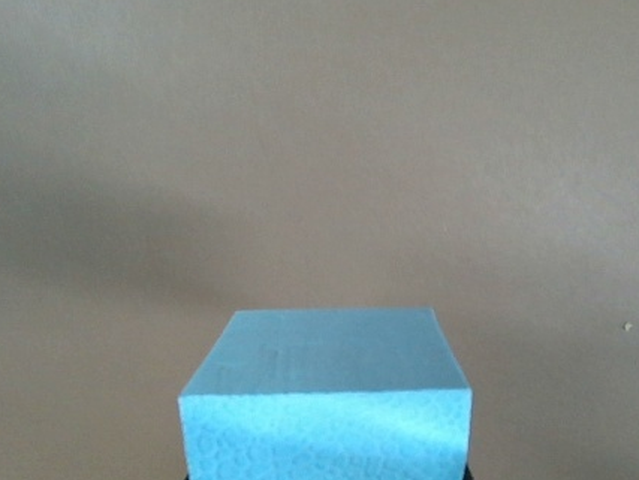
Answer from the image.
Pixel 428,434 further away than pixel 177,308? Format: JSON
Answer: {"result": false}
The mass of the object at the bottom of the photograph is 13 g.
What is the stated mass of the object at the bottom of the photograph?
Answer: 13 g
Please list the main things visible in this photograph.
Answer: A blue block and a plain brownish-grey surface
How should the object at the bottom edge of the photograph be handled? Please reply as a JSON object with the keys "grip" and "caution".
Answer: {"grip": "hold it by two opposite sides", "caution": "use gentle pressure to avoid denting it"}
Find the depth of pixel 84,417. Measure in m. Format: JSON
Answer: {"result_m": 0.39}
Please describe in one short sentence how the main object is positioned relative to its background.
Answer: The blue block is in front of the brownish-grey surface.
Next, the distance between pixel 80,281 and the blue block near 320,459. Measure in m. Format: JSON
Answer: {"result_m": 0.30}
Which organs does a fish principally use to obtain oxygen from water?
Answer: Its gills
Tell me whether pixel 80,281 is closer to the camera than the blue block near 320,459. Format: JSON
Answer: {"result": false}
